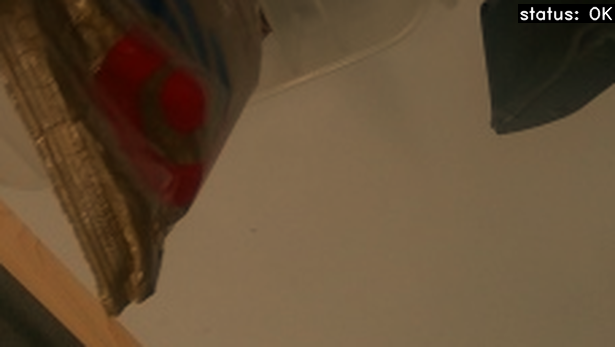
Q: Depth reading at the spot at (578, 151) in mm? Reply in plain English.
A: Looking through the camera, the spot at (578, 151) is about 329 mm away.
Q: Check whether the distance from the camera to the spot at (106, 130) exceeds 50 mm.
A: yep
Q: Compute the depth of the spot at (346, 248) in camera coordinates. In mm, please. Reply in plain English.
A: Relative to the camera, the spot at (346, 248) sits at a depth of 373 mm.
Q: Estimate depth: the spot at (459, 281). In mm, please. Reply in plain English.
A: Seen from the camera, the spot at (459, 281) lies at a depth of 386 mm.
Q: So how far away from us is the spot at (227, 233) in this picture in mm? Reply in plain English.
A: Looking through the camera, the spot at (227, 233) is about 368 mm away.
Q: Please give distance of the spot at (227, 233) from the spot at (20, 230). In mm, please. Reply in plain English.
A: The spot at (227, 233) and the spot at (20, 230) sit about 151 mm from each other.
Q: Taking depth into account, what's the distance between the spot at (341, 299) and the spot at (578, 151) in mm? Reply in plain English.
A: Straight-line distance, the spot at (341, 299) to the spot at (578, 151): 173 mm.
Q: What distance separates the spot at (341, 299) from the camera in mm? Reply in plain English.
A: The spot at (341, 299) sits 399 mm from the camera.
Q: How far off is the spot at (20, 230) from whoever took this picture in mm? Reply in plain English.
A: The camera sees the spot at (20, 230) at a depth of 395 mm.
